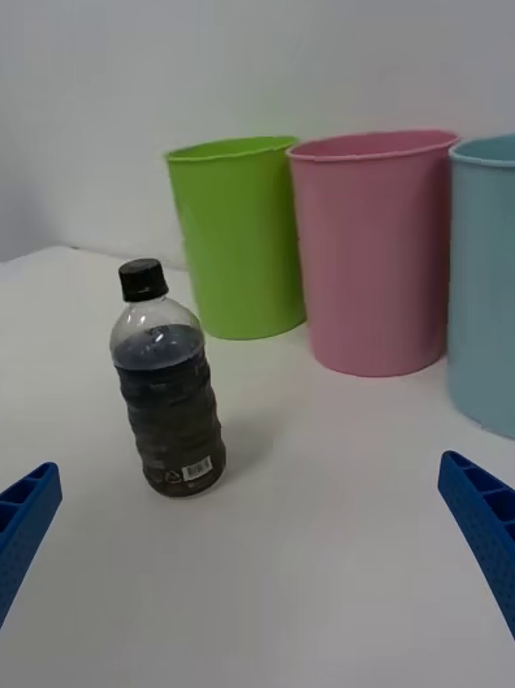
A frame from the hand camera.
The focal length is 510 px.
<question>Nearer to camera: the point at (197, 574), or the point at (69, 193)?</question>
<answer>point at (197, 574)</answer>
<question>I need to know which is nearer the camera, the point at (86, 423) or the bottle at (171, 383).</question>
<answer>bottle at (171, 383)</answer>
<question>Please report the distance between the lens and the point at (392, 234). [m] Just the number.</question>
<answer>0.457</answer>
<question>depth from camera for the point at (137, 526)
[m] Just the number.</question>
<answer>0.385</answer>
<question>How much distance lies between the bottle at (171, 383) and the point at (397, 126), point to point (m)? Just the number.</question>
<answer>0.395</answer>
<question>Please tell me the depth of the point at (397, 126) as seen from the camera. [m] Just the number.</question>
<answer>0.556</answer>
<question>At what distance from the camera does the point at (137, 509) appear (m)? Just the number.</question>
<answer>0.401</answer>
